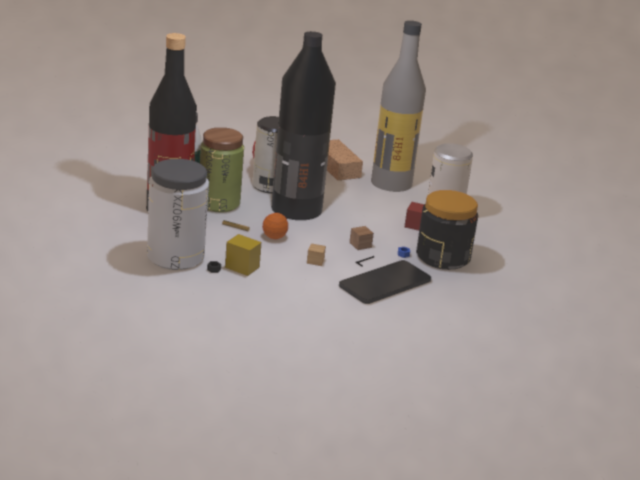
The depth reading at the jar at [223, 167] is 6 feet.
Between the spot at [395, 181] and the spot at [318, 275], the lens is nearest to the spot at [318, 275].
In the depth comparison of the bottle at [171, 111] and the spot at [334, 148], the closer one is the bottle at [171, 111].
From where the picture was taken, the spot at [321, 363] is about 5 feet away.
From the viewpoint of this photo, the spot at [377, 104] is 8 feet away.
